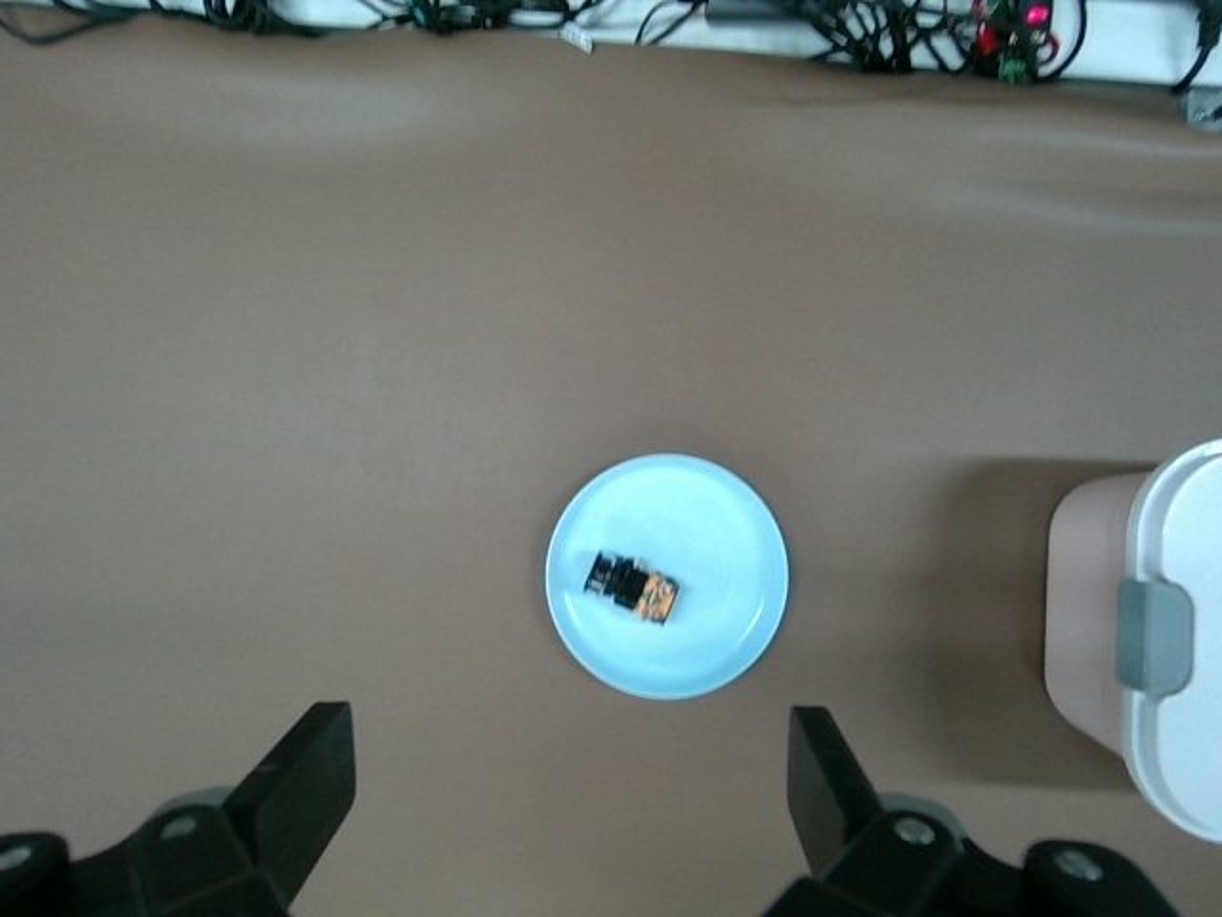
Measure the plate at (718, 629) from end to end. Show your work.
Real size ≈ 18.8 cm
Edges: (580, 663), (753, 490)
Size in pixels = sqrt((753 - 580)^2 + (663 - 490)^2) = 245 px
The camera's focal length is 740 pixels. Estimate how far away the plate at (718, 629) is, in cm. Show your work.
Distance = focal length * real size / size in pixels = 740 * 18.8 / 245 = 56.8 cm
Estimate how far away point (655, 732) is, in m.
0.582
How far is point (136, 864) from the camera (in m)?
0.098
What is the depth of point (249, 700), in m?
0.584
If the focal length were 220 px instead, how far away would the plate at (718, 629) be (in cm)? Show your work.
Distance = focal length * real size / size in pixels = 220 * 18.8 / 245 = 16.9 cm
